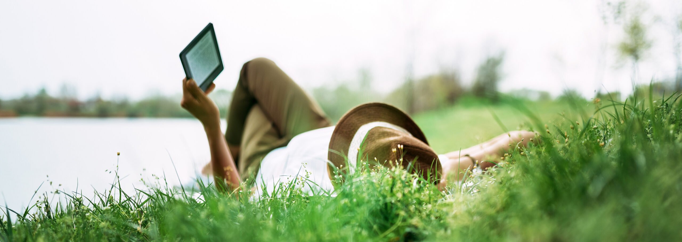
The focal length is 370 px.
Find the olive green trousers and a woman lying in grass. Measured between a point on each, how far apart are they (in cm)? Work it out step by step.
Olive green trousers: at (267, 114), depth ≈ 162.0 cm
Woman lying in grass: at (314, 142), depth ≈ 126.0 cm
Gap in the image plane ≈ 25.2 cm
Depth gap = 162.0 − 126.0 = 36.0 cm
Total distance = √(gap in the image plane² + depth gap²) = √(25.2² + 36.0²) = 43.9 cm
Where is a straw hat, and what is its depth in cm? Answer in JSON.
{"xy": [380, 143], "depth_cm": 87.9}
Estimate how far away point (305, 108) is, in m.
1.540
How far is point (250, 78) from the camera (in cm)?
157.2
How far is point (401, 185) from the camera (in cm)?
62.3
